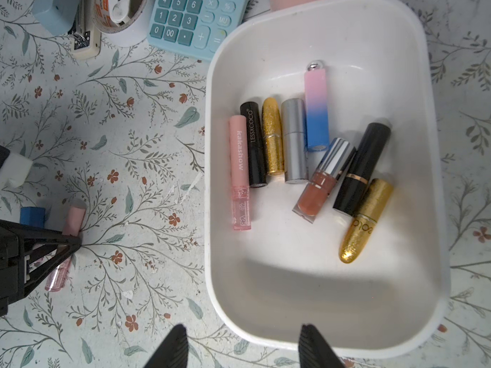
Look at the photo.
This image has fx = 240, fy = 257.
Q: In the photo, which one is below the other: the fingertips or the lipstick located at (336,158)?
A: The fingertips
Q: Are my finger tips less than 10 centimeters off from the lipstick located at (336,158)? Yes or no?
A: No
